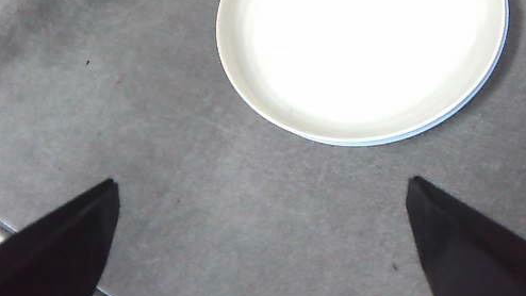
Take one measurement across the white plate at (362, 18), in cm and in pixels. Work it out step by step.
Actual size: about 21.4 cm
Edge pixels: (216, 22), (507, 22)
Size in pixels = 507 - 216 = 291 px
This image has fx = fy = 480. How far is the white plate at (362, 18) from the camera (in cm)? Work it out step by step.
Depth = focal length * actual size / size in pixels = 480 * 21.4 / 291 = 35.3 cm
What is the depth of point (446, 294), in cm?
10.1
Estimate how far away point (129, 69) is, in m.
0.427
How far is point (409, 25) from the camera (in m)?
0.362
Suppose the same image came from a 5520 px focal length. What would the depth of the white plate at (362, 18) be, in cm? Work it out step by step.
Depth = focal length * actual size / size in pixels = 5520 * 21.4 / 291 = 405.9 cm
